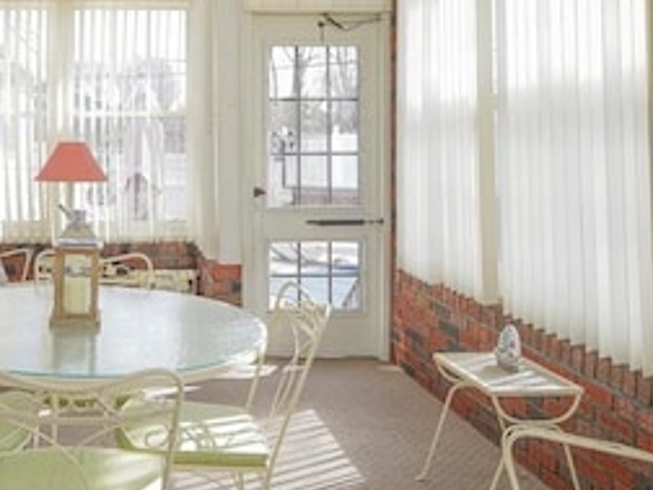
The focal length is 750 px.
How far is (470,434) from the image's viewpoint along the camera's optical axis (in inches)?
151

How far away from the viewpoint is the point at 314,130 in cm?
466

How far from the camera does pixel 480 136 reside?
3652mm

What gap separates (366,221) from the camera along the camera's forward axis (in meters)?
4.80

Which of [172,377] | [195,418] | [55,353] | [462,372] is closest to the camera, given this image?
[172,377]

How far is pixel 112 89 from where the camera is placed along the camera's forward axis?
5280 millimetres

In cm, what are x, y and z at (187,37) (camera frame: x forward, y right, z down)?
(533, -102, -154)

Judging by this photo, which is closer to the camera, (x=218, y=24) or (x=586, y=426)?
(x=586, y=426)

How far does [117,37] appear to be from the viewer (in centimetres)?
525

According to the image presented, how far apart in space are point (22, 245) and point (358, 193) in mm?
2486

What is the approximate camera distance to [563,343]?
3197 mm

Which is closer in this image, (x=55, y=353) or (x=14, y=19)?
(x=55, y=353)

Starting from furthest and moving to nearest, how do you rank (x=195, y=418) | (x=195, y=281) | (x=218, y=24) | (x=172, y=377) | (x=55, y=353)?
(x=195, y=281), (x=218, y=24), (x=195, y=418), (x=55, y=353), (x=172, y=377)

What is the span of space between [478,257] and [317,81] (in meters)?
1.56

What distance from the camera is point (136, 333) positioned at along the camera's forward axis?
90.8 inches

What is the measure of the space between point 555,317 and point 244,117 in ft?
7.00

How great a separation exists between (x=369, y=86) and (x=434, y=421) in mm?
1941

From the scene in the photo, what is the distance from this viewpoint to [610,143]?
2758mm

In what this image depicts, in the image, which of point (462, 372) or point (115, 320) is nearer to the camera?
point (115, 320)

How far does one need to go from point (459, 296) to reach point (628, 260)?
51.8 inches

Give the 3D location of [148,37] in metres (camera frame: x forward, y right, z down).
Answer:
(5.33, -1.32, -1.55)

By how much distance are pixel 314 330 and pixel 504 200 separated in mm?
1400

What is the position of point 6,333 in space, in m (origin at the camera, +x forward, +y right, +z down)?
(2.18, -0.97, 0.28)
